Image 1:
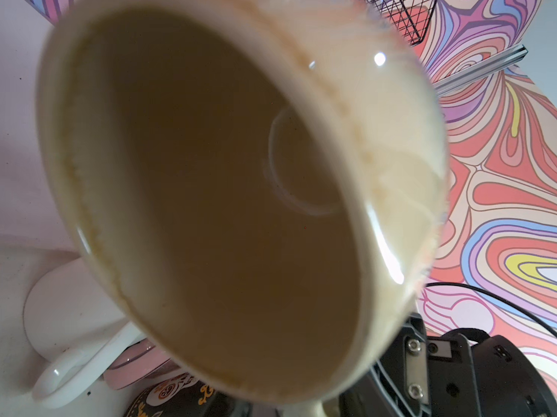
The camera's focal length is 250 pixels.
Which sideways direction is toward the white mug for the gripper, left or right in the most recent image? left
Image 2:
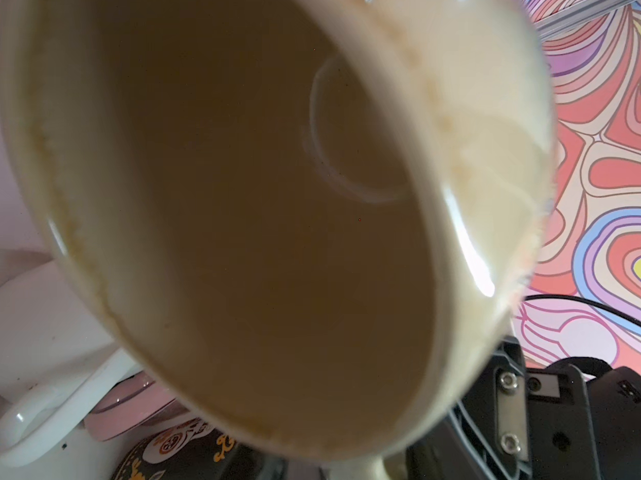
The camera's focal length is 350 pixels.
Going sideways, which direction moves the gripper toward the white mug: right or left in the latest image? left
